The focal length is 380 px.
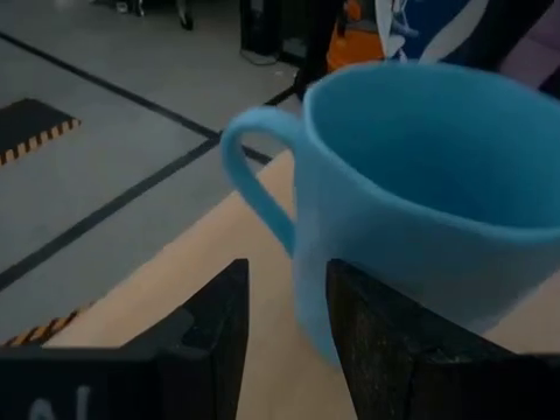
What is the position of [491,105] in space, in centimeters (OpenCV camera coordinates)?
(7.5, -3.7, 13.7)

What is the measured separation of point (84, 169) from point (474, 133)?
75.31 inches

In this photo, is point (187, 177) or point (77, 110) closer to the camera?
point (187, 177)

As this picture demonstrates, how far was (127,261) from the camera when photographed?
1.39 meters

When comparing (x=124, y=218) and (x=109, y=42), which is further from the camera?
(x=109, y=42)

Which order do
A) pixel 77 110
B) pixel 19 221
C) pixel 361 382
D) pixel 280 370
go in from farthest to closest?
pixel 77 110 > pixel 19 221 > pixel 280 370 > pixel 361 382

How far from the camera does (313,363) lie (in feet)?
0.50

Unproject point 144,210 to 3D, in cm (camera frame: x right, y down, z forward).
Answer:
(-58.3, 0.3, 159.0)

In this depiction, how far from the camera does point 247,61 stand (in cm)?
275.6

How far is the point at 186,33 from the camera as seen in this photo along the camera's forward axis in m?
3.07

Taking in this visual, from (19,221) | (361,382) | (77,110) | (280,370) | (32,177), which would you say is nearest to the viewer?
(361,382)

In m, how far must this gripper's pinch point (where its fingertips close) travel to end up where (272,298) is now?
0.07

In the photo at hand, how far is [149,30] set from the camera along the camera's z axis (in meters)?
3.08

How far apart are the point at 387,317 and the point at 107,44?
334.6 cm

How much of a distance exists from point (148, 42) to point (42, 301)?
2355mm

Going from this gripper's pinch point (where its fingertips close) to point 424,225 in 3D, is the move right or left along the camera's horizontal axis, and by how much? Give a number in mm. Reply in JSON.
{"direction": "right", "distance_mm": 28}

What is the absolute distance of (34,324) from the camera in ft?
3.86

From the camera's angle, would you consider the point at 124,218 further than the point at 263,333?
Yes

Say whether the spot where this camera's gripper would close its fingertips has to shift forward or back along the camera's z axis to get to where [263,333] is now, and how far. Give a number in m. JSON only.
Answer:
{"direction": "forward", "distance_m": 0.052}

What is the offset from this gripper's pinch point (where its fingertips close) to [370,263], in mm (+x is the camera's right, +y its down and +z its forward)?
(20, -6, -8)

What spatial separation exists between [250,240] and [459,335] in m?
0.14

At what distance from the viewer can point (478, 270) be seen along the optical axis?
0.09 meters

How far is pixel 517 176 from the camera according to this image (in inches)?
5.39

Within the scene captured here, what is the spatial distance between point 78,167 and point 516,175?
1.96 meters

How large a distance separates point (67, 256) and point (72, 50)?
206.2cm

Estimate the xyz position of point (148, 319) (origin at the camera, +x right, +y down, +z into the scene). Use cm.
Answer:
(-5.8, 4.8, 16.2)

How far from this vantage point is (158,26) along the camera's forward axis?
3173 mm
